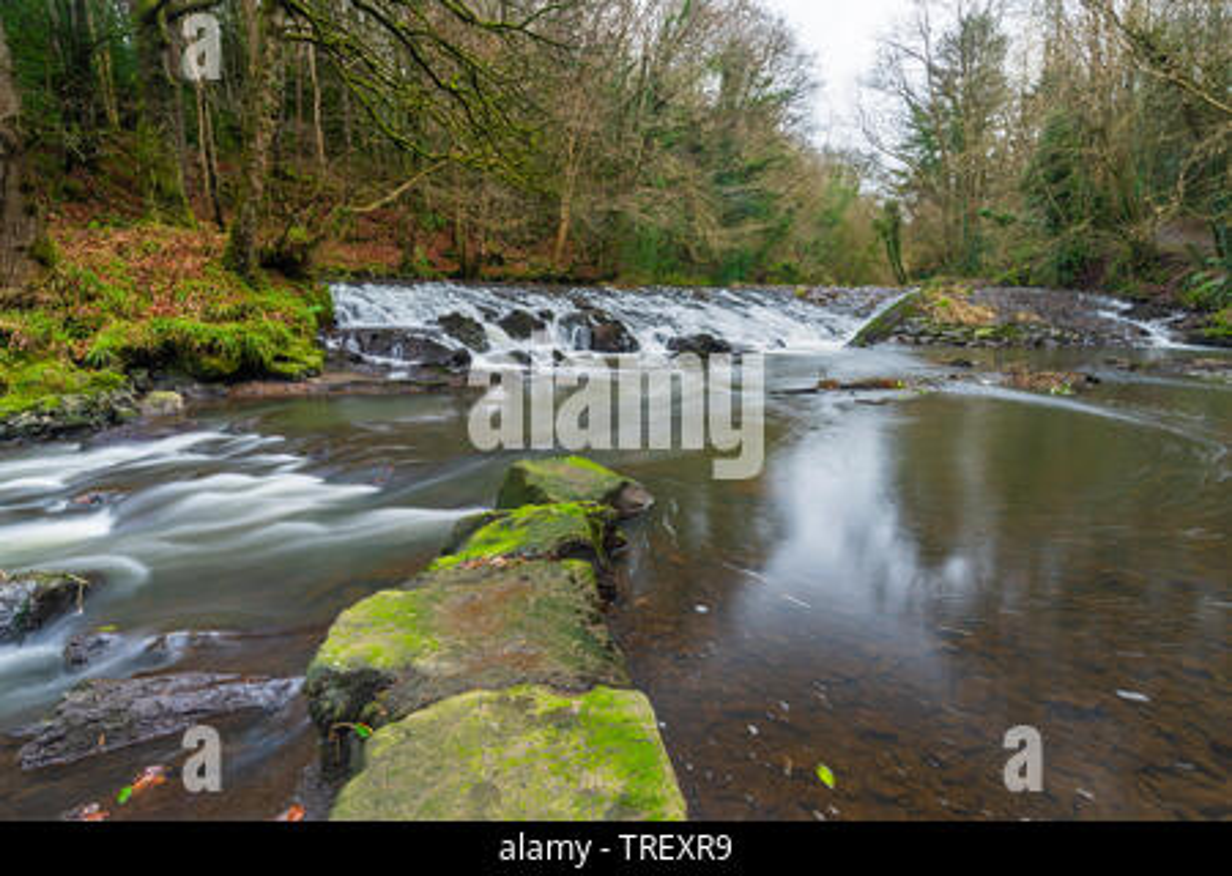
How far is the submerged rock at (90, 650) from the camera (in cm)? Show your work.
Edge pixels: (64, 660), (119, 634)
Real size ≈ 25.1 cm
Size in the image = √((119 - 64)² + (660 - 634)²) = 61 px
Focal length ≈ 600 px
Distance = focal length · real size / size in the image = 600 · 25.1 / 61 = 246.9 cm
